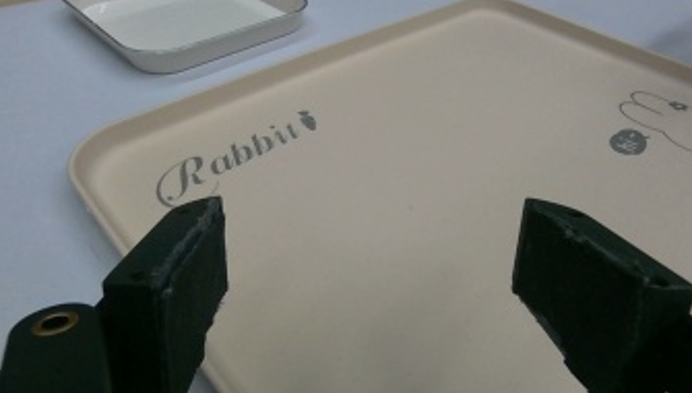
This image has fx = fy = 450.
**Given point (463, 216) and point (527, 319), return the one farther from the camera. Tell me briefly.**
Point (463, 216) is deeper.

**Would you say point (213, 61) is behind point (434, 240), depth-wise, from the camera's view? Yes or no?**
Yes

**Determine whether point (319, 129) is positioned at a distance of less than 50cm from the camera. Yes or no?**
Yes

**Tell which is farther away: point (564, 23) or point (463, 79). Tell me briefly.**
Point (564, 23) is farther.

**dist point (319, 129) to point (463, 79) in cm? Tell me briefly.**
It comes to 11.9cm.

**Please determine how far apart point (527, 319) and point (213, 61) are. Answer in cm. Tell me briefly.**
Around 26.3cm.

